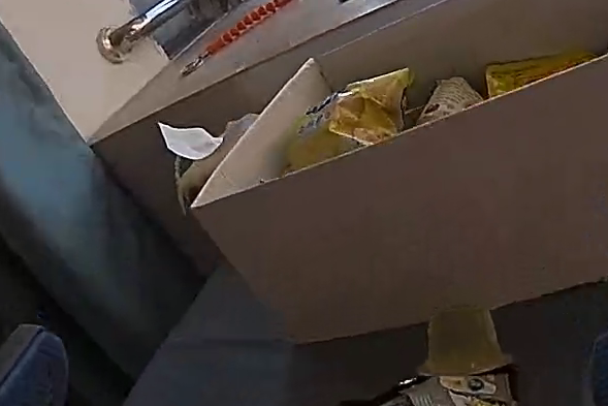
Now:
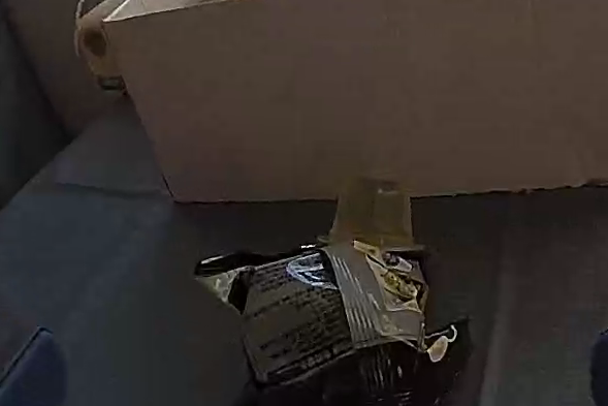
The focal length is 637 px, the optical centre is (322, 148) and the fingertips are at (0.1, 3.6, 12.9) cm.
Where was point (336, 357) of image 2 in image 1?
out of view
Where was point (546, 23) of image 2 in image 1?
[582, 130]
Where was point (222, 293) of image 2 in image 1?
out of view
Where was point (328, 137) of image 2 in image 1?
[413, 272]
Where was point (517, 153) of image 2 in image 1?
[586, 249]
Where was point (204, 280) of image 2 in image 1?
out of view
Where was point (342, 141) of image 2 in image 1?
[427, 270]
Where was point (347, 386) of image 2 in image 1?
out of view
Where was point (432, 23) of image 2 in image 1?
[479, 156]
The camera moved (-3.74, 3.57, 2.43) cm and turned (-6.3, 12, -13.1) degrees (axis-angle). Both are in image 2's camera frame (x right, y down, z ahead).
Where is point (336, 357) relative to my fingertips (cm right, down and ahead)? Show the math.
In image 1: out of view, so can't triangulate
Estimated depth ≈ 19.7 cm
Right of the camera ≈ 0.5 cm
Down from the camera ≈ 6.7 cm
Offset = (right, down, depth) - fingertips = (0.5, 6.7, 19.7) - (0.1, 3.6, 12.9) = (0.4, 3.1, 6.8) cm
Between the fingers? no
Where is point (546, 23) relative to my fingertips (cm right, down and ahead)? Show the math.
In image 1: (582, 130)
Lens distortion: significant, but it mostly cancels in the depth
With the camera's turn undone = (582, 130) rotated by (6.3, -12, 13.1) degrees = (444, 105)
Shift in x = 444 - 546 = -102 px
Pixels from centre = 444 - 322 = 122 px
Depth = (focal length · move right - pixels from centre · move ahead) / shift = (637 · (-3.74) - 122 · 2.43) / (-102) = (-2382.38 - 296.46) / (-102) = -2678.84 / (-102) = 26.3 cm
Right of the camera ≈ 9.8 cm
Down from the camera ≈ -5.5 cm
Offset = (right, down, depth) - fingertips = (9.8, -5.5, 26.3) - (0.1, 3.6, 12.9) = (9.7, -9.1, 13.4) cm
Between the fingers? no
